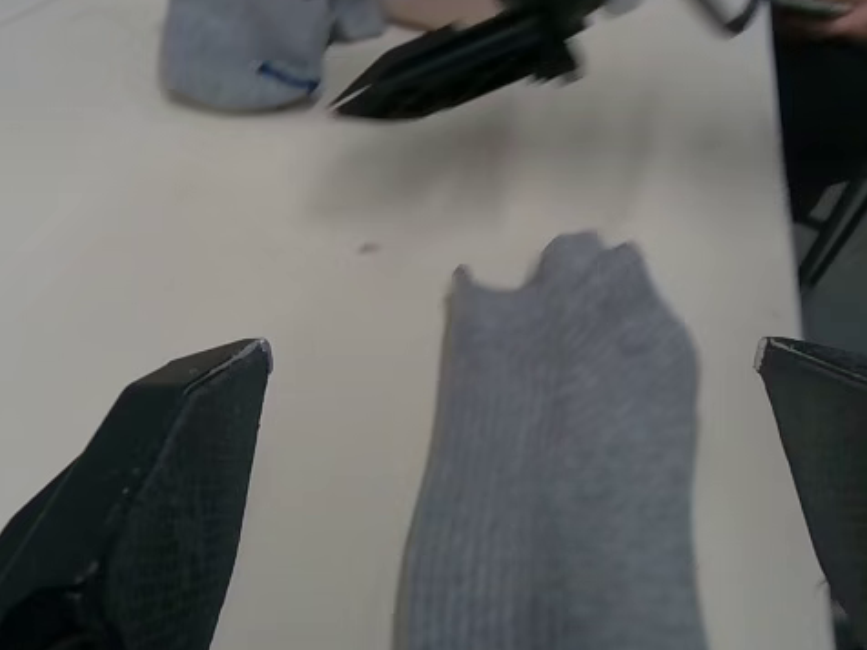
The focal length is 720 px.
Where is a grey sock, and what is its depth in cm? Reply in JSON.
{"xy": [547, 616], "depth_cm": 16.4}
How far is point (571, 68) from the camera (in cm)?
25.1
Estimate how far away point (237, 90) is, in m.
0.32
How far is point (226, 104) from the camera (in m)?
0.31
